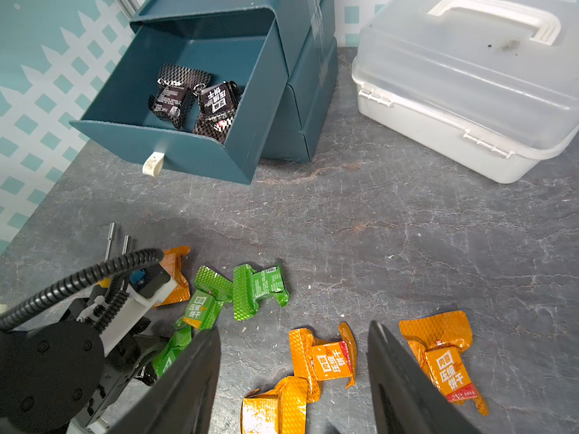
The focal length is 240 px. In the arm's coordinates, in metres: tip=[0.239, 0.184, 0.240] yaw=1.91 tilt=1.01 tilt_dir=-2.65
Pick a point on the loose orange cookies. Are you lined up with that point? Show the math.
Loose orange cookies: pixel (324, 360)
Going straight down, the gripper lands at: (334, 357)
Offset right in the picture ≈ -0.011 m
Offset up in the picture ≈ -0.002 m
Picture right, in the arm's axes = (cos(yaw), sin(yaw)) = (cos(1.91), sin(1.91)) = (-0.333, 0.943)
Picture up, in the arm's axes = (-sin(yaw), cos(yaw)) = (-0.943, -0.333)
Move = offset right × picture right + offset up × picture up = -0.011 × (-0.333, 0.943) + (-0.002) × (-0.943, -0.333) = (0.006, -0.010) m
Goal = tip + move = (0.239, 0.184) + (0.006, -0.010) = (0.245, 0.174) m
Length of the move = √(0.006² + (-0.010)²) = 0.012 m
Lined up (within 0.02 m)? 0.012 < 0.02, so yes
